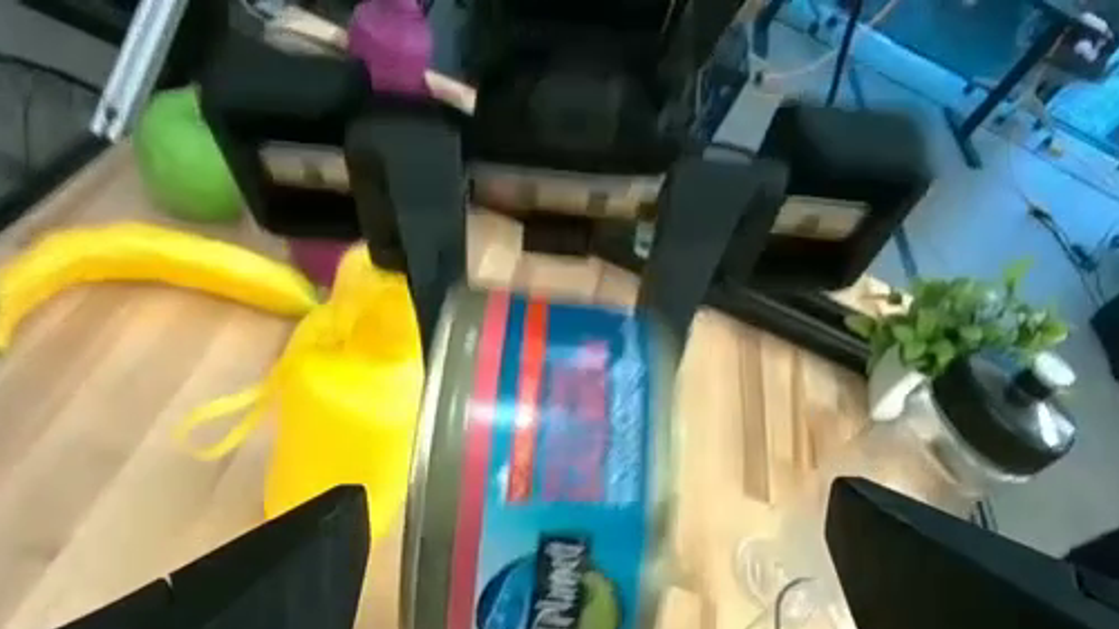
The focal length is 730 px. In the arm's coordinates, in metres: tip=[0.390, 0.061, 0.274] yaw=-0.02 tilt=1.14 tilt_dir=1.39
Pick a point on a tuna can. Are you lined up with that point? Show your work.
Tuna can: at (542, 462)
Spot straight below the gripper: (578, 577)
Error right in the image ~ -0.009 m
Error up in the image ~ 0.014 m
Image right, in the arm's axes = (cos(yaw), sin(yaw)) = (cos(-0.02), sin(-0.02)) = (1.000, -0.020)
Image up, in the arm's axes = (-sin(yaw), cos(yaw)) = (0.020, 1.000)
Move = error right * image right + error up * image up = -0.009 * (1.000, -0.020) + 0.014 * (0.020, 1.000) = (-0.009, 0.014) m
New position = tip + move = (0.390, 0.061) + (-0.009, 0.014) = (0.381, 0.075) m
Length of the move = sqrt((-0.009)**2 + 0.014**2) = 0.017 m
Lined up (within 0.02 m)? 0.017 < 0.02, so yes
